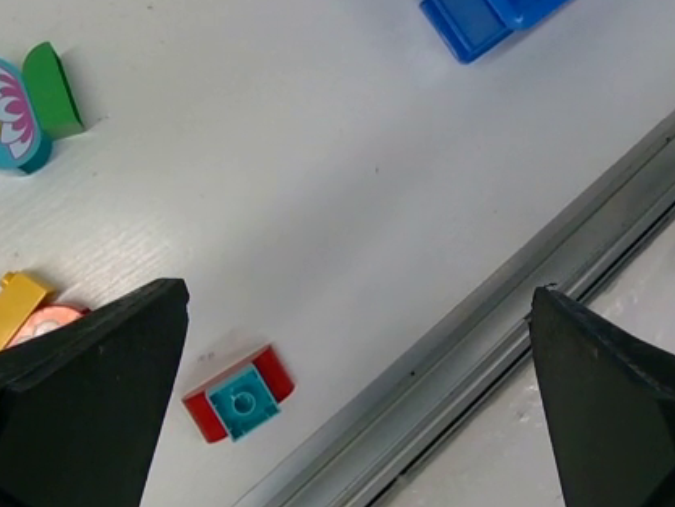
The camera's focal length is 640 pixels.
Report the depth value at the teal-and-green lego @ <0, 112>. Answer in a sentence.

Seen from the camera, the teal-and-green lego @ <0, 112> lies at a depth of 356 mm.

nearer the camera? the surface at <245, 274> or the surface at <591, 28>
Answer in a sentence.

Of the surface at <591, 28> and the surface at <245, 274>, the one nearer the lens is the surface at <245, 274>.

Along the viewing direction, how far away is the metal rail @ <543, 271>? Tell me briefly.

The metal rail @ <543, 271> sits 476 mm from the camera.

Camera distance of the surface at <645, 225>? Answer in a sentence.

From the lens, the surface at <645, 225> is about 497 mm away.

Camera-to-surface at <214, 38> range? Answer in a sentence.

Seen from the camera, the surface at <214, 38> lies at a depth of 413 mm.

